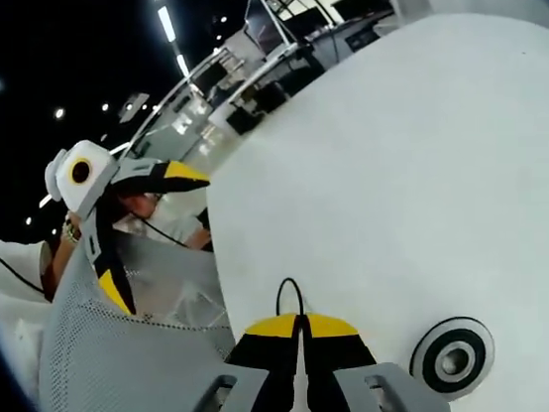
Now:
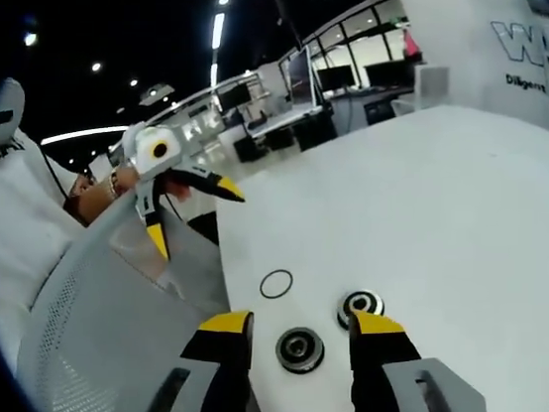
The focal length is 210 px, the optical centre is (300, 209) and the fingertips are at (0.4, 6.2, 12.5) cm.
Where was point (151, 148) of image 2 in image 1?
[69, 175]
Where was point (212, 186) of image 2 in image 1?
[161, 181]
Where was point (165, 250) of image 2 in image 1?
[123, 300]
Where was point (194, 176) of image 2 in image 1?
[136, 179]
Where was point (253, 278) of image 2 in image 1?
[257, 292]
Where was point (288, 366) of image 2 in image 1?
out of view
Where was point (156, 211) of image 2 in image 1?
[103, 252]
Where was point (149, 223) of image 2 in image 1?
[99, 273]
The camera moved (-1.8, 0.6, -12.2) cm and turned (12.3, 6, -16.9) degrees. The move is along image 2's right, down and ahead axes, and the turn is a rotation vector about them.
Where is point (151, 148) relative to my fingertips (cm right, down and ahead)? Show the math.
Same point in image 1: (69, 175)
Lens distortion: too large to triangulate
Depth ≈ 22.0 cm
Right of the camera ≈ -20.1 cm
Down from the camera ≈ -8.2 cm
From the fingertips = (right, down, depth) - fingertips = (-20.1, -8.2, 22.0) - (0.4, 6.2, 12.5) = (-20.5, -14.4, 9.5) cm
Would the fingertips close on that exact spot? no
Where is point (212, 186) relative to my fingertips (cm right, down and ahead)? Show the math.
Same point in image 1: (161, 181)
Lens distortion: too large to triangulate
Depth ≈ 28.8 cm
Right of the camera ≈ -13.0 cm
Down from the camera ≈ -3.5 cm
From the fingertips = (right, down, depth) - fingertips = (-13.0, -3.5, 28.8) - (0.4, 6.2, 12.5) = (-13.4, -9.7, 16.3) cm
Would the fingertips close on that exact spot? no
